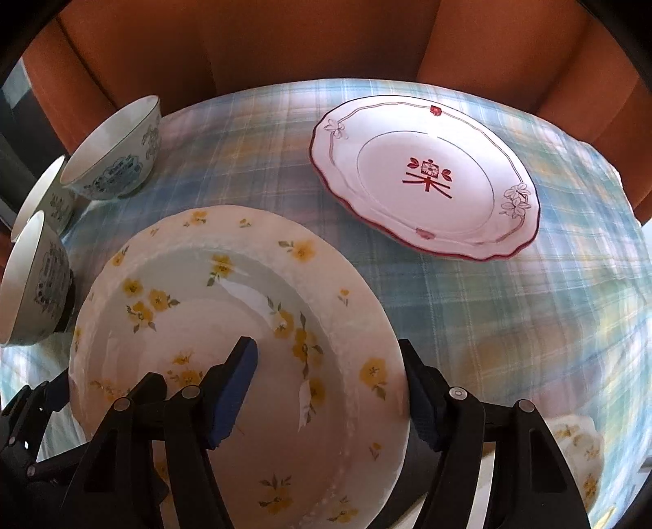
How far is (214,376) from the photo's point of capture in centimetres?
8.3

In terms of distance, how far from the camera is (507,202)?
0.14 metres

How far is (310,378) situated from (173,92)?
0.37m

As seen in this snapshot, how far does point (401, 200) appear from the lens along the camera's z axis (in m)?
0.16

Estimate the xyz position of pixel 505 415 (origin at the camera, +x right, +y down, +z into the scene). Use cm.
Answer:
(6.4, 4.8, 6.1)

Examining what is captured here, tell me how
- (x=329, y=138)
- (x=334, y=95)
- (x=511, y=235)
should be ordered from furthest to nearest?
1. (x=334, y=95)
2. (x=329, y=138)
3. (x=511, y=235)

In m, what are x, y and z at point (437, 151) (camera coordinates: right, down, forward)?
(0.096, -0.109, 0.178)

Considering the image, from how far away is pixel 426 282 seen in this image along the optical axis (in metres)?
0.14

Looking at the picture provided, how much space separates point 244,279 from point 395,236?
7.8 cm

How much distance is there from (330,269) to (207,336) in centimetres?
7.7

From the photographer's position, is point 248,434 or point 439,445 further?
point 248,434

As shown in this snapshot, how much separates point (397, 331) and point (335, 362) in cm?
5.1

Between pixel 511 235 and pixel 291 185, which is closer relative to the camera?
pixel 511 235

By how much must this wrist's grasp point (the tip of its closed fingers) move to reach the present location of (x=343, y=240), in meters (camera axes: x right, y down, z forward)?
(0.011, -0.061, 0.026)

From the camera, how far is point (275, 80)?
0.24 meters

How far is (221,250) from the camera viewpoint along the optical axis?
0.12 m

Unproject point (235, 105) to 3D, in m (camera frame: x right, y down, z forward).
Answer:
(-0.103, -0.203, 0.228)

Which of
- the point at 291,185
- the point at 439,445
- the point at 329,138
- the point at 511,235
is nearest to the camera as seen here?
the point at 439,445

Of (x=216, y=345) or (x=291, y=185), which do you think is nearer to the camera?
(x=216, y=345)

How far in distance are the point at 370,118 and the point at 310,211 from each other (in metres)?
0.10

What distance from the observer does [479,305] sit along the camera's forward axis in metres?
0.14

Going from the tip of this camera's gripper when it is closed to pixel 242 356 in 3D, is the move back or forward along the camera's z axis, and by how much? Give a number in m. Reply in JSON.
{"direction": "back", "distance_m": 0.031}

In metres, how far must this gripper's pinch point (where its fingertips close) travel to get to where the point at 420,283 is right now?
0.07

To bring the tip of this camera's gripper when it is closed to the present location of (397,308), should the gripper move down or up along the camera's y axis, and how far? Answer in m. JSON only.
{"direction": "up", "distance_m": 0.020}

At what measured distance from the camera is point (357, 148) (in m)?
0.17

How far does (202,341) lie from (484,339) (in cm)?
16.4

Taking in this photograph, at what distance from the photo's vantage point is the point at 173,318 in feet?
0.42
